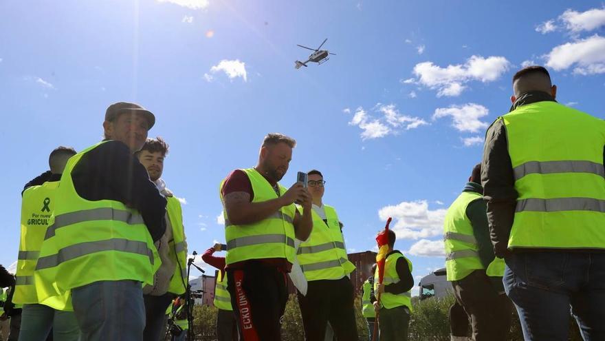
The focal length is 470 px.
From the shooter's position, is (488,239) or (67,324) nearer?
(67,324)

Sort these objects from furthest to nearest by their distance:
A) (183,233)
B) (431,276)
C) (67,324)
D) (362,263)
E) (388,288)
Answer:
(431,276) > (362,263) > (388,288) > (183,233) > (67,324)

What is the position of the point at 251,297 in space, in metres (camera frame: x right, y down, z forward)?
(-0.36, 0.90, 3.34)

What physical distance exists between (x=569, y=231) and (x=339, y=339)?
282cm

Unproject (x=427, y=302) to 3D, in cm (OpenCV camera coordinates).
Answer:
(336, 355, 1275)

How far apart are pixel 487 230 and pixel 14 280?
5.62 meters

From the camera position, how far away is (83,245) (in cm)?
257

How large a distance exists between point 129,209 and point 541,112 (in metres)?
2.55

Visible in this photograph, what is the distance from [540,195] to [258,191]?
6.40 feet

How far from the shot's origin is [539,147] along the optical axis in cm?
281

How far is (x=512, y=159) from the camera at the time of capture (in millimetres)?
2885

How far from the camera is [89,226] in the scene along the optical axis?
8.53ft

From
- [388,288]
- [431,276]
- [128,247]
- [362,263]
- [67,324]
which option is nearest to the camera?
[128,247]

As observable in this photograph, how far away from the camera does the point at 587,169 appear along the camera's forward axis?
2.75 metres

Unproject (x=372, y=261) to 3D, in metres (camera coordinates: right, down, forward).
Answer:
(2.84, 3.66, 19.11)

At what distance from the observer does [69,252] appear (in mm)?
2592

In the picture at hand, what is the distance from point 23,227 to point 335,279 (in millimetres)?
3117

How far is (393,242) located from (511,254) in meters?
4.90

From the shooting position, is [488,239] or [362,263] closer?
[488,239]

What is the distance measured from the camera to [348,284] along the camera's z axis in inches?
204

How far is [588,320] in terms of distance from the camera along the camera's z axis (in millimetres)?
2596

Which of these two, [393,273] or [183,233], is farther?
[393,273]

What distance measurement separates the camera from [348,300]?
5027 mm
